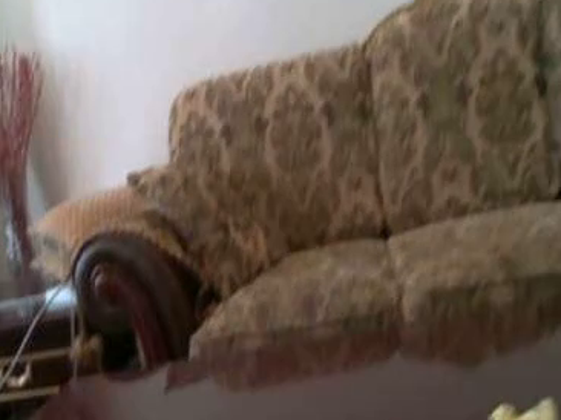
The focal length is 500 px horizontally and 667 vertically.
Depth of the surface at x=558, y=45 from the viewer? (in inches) Roughly 66 inches.
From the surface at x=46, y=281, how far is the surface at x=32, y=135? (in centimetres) Roughly 73 centimetres.
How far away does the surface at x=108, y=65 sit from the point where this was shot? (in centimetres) Roughly 217 centimetres.
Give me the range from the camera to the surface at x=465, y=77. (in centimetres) Roughly 172 centimetres.
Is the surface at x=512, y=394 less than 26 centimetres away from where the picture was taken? No.
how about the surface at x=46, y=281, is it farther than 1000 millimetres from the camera Yes.
